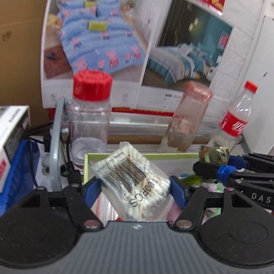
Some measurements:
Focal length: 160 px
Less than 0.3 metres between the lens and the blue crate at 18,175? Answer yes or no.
Yes
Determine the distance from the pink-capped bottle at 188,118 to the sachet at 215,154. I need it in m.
About 0.111 metres
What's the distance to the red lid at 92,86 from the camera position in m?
About 0.180 metres
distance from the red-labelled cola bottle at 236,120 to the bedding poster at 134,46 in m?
About 0.261 metres
